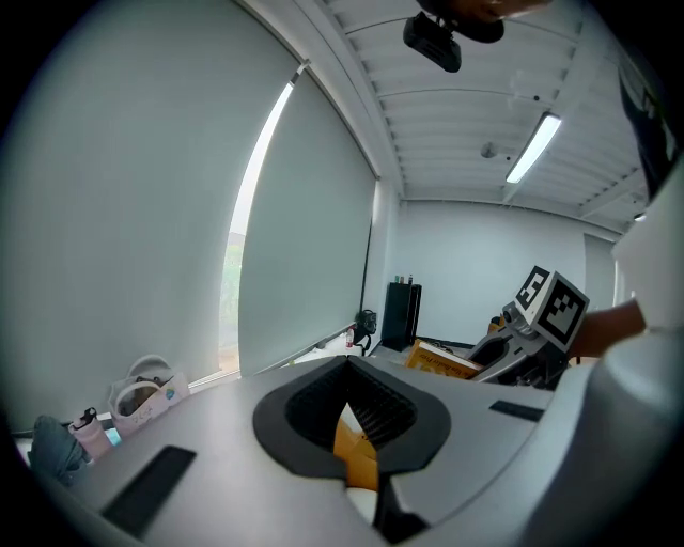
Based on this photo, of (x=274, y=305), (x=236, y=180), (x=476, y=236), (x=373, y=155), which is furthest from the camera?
(x=476, y=236)

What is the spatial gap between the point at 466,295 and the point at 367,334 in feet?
6.466

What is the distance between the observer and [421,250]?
2.760m

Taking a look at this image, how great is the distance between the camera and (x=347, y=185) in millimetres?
1422

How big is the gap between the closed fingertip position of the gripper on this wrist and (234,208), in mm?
777

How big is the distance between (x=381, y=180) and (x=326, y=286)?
1.844 meters

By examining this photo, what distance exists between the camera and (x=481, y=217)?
232.4cm

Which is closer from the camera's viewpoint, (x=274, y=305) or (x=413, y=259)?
(x=274, y=305)

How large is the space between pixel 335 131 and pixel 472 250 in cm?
276.8

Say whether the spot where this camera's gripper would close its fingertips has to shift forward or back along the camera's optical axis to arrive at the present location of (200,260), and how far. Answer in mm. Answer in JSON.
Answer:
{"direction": "forward", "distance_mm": 397}

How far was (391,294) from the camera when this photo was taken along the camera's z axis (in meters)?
2.382

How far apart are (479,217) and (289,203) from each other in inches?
125.83

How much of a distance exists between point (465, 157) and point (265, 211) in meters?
2.589

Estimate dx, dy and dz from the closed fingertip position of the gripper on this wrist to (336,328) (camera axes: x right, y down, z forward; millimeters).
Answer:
(-92, 461, 1410)

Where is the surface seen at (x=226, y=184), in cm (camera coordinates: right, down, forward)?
(-50.1, -38.6, 53.9)

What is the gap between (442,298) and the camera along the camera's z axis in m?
2.556

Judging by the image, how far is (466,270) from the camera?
2.421 meters

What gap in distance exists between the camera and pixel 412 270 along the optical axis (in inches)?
110.72

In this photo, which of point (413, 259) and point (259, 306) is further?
point (413, 259)

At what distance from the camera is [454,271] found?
2.503 metres

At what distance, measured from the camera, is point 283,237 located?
834 mm

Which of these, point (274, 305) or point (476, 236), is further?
point (476, 236)

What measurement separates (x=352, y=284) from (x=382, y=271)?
529 mm

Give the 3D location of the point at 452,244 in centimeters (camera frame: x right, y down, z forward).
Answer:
(191.2, -55.8, 254.0)

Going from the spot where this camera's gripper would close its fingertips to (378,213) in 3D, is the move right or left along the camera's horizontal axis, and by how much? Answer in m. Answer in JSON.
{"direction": "right", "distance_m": 0.462}

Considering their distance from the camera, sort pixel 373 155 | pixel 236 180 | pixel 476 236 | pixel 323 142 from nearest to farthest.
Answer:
pixel 236 180 → pixel 323 142 → pixel 373 155 → pixel 476 236

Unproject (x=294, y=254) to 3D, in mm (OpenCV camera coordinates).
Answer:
(-297, -122, 926)
